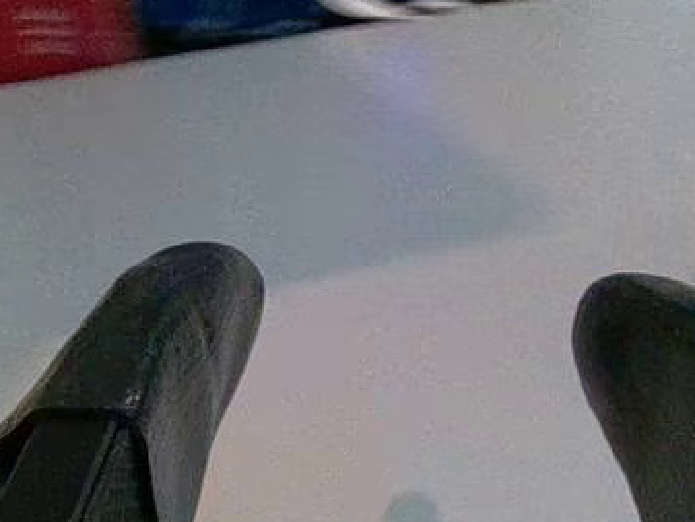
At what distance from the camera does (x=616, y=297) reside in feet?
0.316

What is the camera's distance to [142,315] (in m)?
0.081

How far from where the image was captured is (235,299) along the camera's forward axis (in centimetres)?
10.0

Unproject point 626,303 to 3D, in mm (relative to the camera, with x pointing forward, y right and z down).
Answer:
(94, 33, 5)

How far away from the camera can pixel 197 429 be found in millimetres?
84

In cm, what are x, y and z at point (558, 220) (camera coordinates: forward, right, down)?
(40.3, 10.8, -2.1)

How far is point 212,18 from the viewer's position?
2.784 feet

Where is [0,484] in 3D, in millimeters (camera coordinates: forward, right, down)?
(65, -28, 18)

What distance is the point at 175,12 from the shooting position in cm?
84.7

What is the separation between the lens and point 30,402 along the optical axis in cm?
7.1

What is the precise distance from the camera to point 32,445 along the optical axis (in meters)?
0.066

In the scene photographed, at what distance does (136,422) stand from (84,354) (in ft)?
0.037

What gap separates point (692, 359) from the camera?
78 millimetres
